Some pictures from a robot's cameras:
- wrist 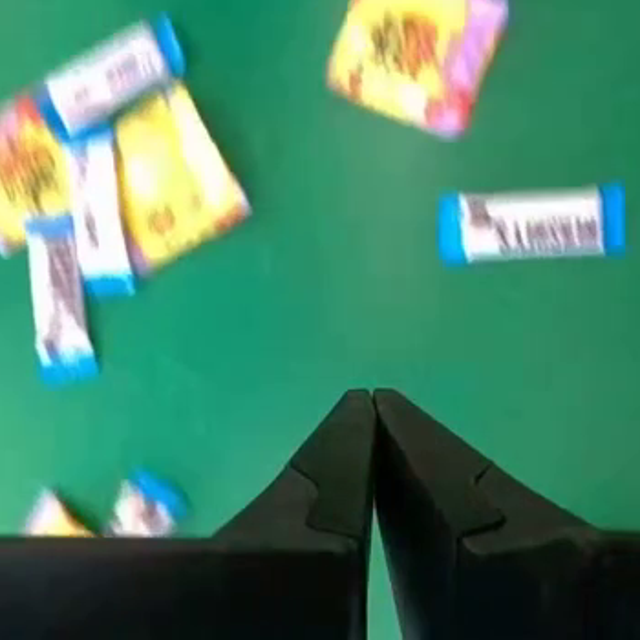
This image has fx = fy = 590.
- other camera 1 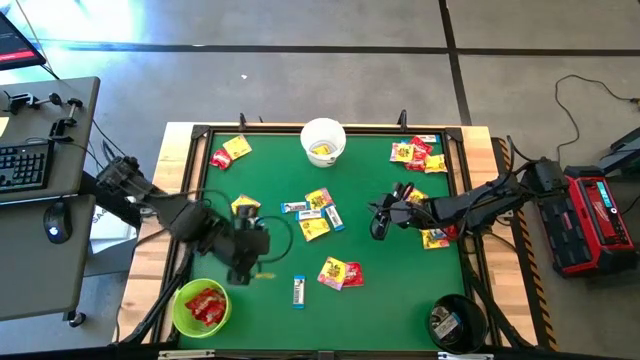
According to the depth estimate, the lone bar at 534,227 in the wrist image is 31.6 centimetres from the camera.
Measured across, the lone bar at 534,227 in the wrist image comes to 3.5 centimetres.
